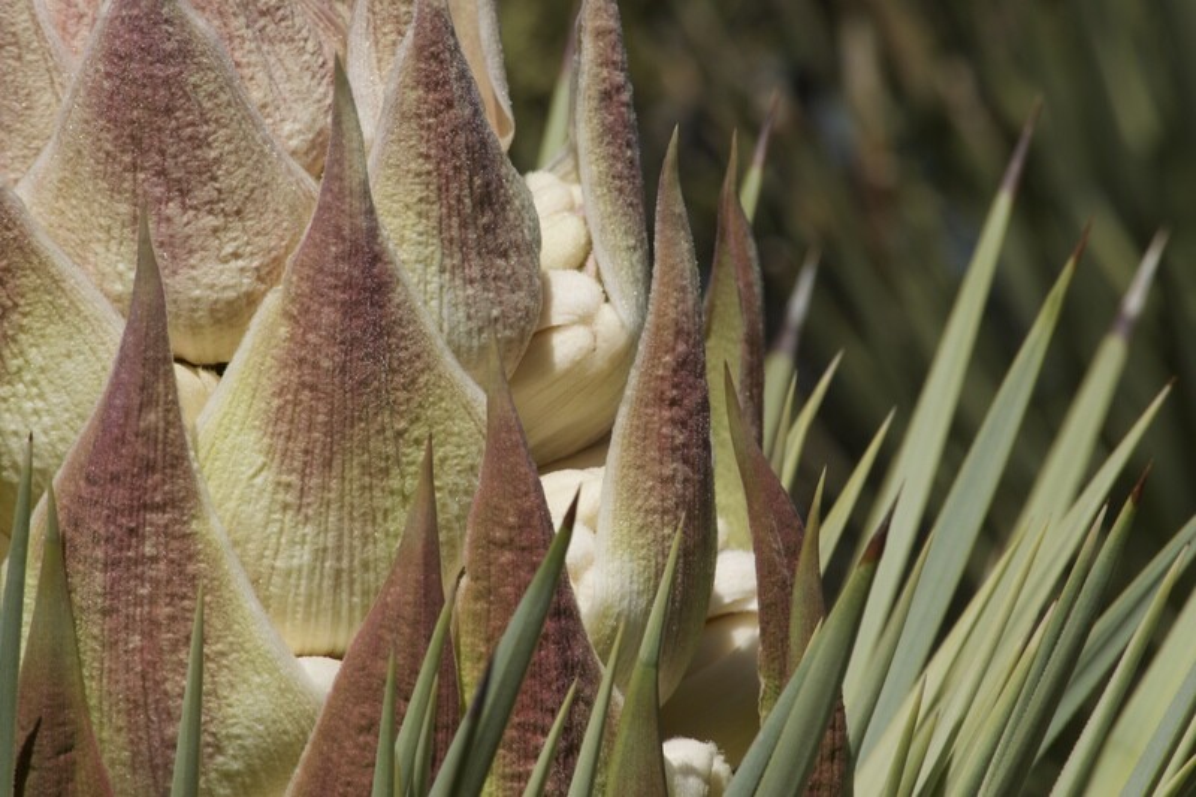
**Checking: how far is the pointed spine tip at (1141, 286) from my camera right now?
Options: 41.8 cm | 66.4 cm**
41.8 cm

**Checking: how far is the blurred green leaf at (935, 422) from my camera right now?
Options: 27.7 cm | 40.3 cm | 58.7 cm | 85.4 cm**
40.3 cm

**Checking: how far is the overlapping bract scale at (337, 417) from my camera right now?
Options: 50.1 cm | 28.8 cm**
28.8 cm

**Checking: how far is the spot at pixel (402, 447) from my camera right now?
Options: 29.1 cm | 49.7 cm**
29.1 cm

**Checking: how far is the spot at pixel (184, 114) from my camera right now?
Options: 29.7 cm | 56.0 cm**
29.7 cm

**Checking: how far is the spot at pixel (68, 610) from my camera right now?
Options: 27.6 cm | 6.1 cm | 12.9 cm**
27.6 cm

